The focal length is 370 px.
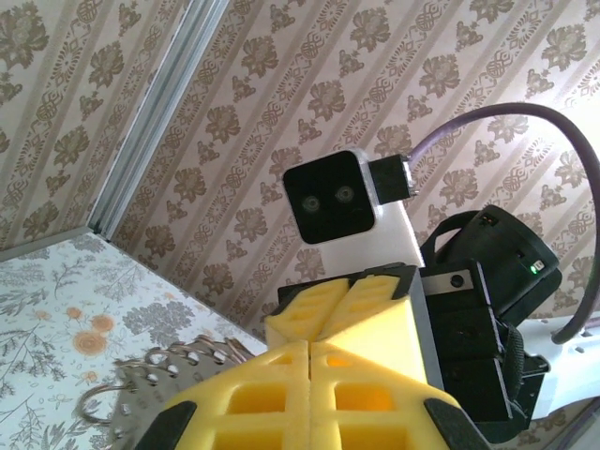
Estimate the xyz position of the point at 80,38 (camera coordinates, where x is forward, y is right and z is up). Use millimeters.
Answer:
(449, -277, 232)

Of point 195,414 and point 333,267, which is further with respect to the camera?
point 333,267

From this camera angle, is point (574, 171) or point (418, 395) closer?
point (418, 395)

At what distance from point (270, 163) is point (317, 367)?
625 millimetres

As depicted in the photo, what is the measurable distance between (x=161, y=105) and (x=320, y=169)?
583 mm

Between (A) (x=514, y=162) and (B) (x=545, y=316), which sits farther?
(B) (x=545, y=316)

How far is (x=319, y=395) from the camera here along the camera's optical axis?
0.065 meters

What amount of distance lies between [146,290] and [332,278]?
529mm

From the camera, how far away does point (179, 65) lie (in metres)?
0.641

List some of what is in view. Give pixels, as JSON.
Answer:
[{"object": "keys", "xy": [173, 375]}]

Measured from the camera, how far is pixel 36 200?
0.547 meters

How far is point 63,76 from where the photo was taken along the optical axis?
0.460 meters

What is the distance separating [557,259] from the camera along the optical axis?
21.0 centimetres

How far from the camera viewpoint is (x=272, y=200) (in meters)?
0.695

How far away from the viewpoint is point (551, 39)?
0.584m

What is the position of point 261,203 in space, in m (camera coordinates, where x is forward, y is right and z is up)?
(0.700, -0.080, 0.041)

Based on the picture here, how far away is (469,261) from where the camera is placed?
0.169 metres

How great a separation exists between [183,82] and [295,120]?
0.705 ft
